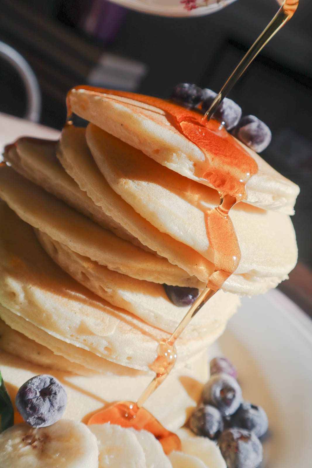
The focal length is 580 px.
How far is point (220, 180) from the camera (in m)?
0.177
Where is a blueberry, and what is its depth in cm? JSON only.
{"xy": [41, 401], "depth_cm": 17.9}
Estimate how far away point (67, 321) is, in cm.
19.0
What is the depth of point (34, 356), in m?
0.203
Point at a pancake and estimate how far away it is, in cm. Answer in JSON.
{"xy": [172, 142], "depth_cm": 17.4}
